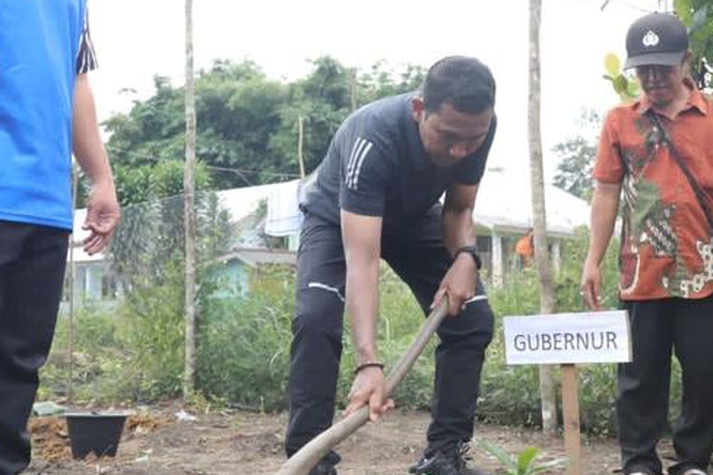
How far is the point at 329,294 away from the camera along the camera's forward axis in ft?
11.6

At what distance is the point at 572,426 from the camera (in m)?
2.87

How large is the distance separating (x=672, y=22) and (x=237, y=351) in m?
4.51

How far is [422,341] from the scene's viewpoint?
3163mm

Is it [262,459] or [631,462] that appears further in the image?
[262,459]

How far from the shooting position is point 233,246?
8.16 meters

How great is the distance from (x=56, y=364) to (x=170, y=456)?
15.1ft

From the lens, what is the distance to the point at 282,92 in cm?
3377

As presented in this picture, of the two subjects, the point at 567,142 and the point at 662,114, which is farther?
the point at 567,142

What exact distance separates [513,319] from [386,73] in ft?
115

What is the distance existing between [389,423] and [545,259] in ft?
5.23

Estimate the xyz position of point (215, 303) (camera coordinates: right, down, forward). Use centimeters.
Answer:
(-99, 46, 760)

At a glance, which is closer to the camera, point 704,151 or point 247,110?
point 704,151

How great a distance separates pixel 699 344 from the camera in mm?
3660

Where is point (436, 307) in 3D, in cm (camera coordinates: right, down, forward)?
(27, 23, 351)

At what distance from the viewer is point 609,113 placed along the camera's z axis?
12.8 ft

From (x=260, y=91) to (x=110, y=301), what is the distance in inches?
990

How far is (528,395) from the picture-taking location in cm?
564

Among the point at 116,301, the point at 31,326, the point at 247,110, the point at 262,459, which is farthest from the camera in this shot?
the point at 247,110

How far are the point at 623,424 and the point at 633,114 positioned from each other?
114cm

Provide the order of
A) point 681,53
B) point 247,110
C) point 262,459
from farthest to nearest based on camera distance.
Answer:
point 247,110
point 262,459
point 681,53

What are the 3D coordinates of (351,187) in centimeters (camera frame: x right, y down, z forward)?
(-1, -16, 330)

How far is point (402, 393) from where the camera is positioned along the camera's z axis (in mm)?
6594
